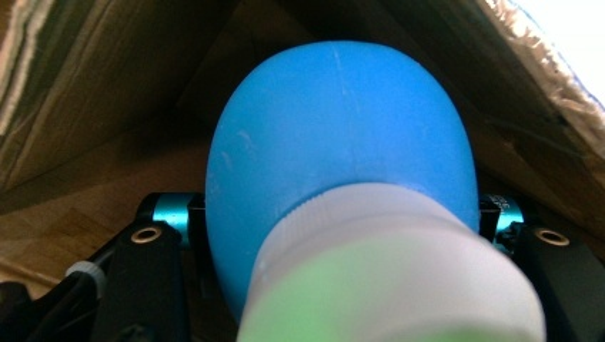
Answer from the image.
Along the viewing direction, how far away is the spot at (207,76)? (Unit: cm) About 20.1 centimeters.
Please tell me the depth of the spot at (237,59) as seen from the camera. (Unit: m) About 0.199 meters.
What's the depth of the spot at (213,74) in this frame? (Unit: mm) About 201 millimeters.
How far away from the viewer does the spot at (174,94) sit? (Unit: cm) About 18.3 centimeters.
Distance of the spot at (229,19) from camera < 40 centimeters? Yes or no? Yes.
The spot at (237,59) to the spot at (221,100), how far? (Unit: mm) About 29 millimeters.
